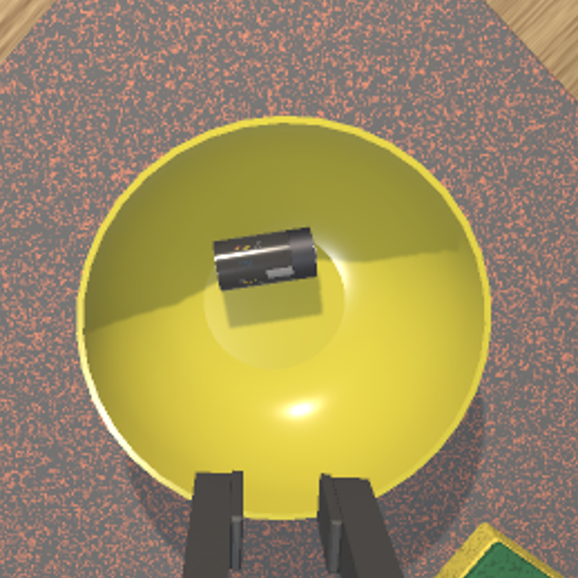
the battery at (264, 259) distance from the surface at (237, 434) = 9.6 centimeters
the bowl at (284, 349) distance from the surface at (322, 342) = 2.1 centimeters
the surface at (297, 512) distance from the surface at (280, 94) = 21.0 centimeters
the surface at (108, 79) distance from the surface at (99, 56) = 1.2 centimeters
